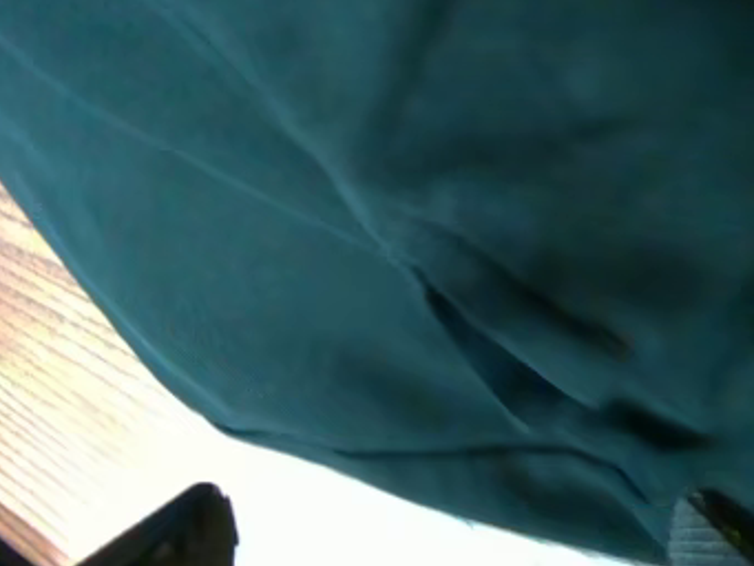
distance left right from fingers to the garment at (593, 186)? Right: 0.9 inches.
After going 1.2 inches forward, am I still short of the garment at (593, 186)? Yep.
